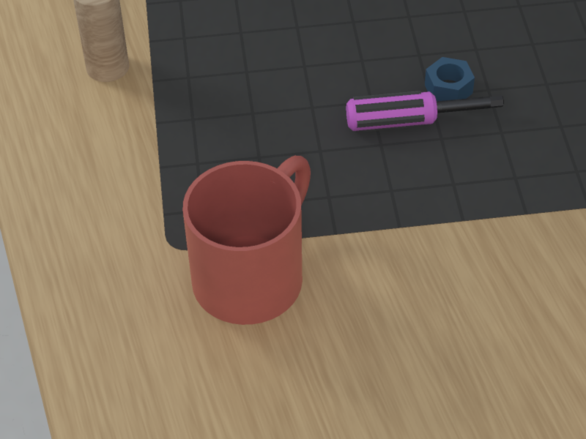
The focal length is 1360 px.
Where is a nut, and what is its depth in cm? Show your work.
Pixel: (451, 73)
Opposite edges: (425, 79), (474, 79)
Apparent size = 474 − 425 = 49 px
True size ≈ 3.7 cm
Depth = focal length × true size ÷ apparent size = 1360 × 3.7 ÷ 49 = 102.7 cm
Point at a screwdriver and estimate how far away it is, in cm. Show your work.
Pixel: (407, 110)
Opposite edges: (346, 115), (503, 101)
Apparent size = √((503 − 346)² + (115 − 101)²) = 158 px
True size ≈ 11.7 cm
Depth = focal length × true size ÷ apparent size = 1360 × 11.7 ÷ 158 = 100.7 cm
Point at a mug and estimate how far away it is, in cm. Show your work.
Pixel: (245, 221)
Opposite edges: (246, 161), (246, 324)
Apparent size = 324 − 161 = 163 px
True size ≈ 10.7 cm
Depth = focal length × true size ÷ apparent size = 1360 × 10.7 ÷ 163 = 89.3 cm
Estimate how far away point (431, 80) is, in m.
1.01
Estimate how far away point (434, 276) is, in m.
0.92
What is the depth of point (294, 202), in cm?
87.2
